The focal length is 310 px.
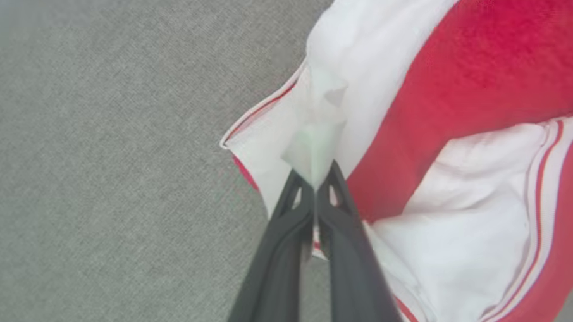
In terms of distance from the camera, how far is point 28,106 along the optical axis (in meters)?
0.247

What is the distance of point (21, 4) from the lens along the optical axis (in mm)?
262

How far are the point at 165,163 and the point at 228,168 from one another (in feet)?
0.142

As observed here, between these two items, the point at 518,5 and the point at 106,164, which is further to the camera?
the point at 106,164

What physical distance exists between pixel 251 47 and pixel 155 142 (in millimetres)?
90

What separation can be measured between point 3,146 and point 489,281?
34.3 centimetres

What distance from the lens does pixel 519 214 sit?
0.159 metres

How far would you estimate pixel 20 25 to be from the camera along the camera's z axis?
0.850 feet

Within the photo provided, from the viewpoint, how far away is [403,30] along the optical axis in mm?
153

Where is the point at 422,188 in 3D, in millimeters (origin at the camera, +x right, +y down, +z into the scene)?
(80, 16, 173)

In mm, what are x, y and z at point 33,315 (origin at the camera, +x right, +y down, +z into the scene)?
(-173, 107, 235)

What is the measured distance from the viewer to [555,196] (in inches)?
6.21

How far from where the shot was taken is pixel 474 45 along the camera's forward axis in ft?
0.575

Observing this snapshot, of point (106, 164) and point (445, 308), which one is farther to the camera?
point (106, 164)

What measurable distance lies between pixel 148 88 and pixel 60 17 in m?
0.102

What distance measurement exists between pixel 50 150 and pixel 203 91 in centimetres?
12.1

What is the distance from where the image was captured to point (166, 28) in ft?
0.724

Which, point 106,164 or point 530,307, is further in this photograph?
point 106,164

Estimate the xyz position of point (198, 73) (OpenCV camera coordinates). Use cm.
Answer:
(-5.8, -5.9, 21.3)

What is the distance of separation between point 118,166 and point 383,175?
0.175 m

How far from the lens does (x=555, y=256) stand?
16.0cm
